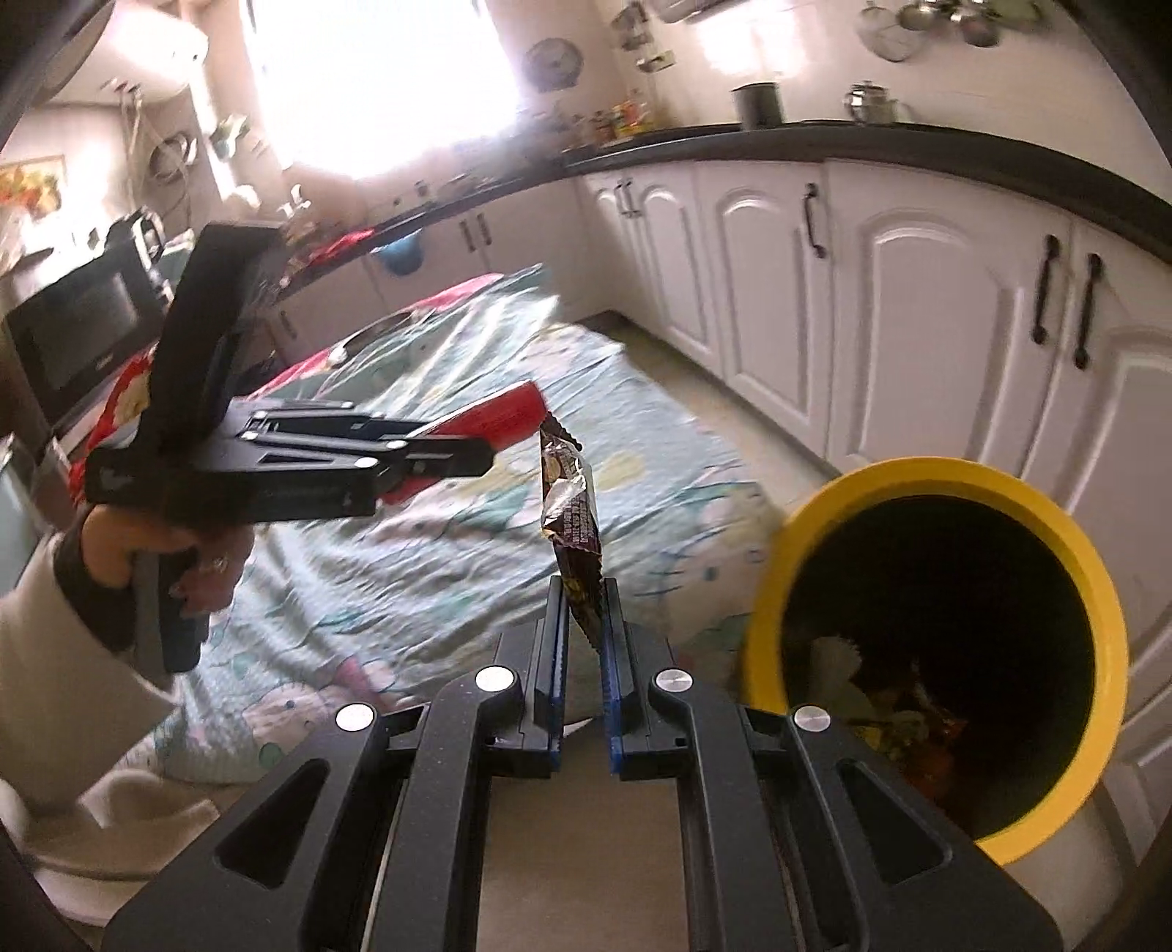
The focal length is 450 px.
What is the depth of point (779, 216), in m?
0.630
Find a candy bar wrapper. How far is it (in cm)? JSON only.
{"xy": [568, 484], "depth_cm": 12.4}
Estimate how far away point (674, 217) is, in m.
0.972
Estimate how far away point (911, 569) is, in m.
0.283
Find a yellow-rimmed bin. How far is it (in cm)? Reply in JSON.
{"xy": [950, 567], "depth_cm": 26.1}
